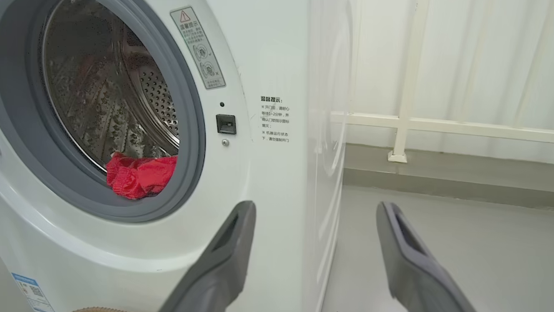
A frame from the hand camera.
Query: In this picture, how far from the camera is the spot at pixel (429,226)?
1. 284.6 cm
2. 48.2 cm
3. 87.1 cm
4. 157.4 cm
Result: 3. 87.1 cm
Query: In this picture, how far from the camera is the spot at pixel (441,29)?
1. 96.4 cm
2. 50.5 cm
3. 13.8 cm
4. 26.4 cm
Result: 1. 96.4 cm
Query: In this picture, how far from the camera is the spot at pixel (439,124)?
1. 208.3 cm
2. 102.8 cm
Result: 2. 102.8 cm
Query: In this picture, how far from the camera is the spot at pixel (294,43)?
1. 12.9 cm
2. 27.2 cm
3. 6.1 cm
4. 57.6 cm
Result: 2. 27.2 cm
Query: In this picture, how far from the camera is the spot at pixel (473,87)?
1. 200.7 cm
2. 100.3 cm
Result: 2. 100.3 cm
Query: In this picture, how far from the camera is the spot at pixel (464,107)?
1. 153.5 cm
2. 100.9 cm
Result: 2. 100.9 cm
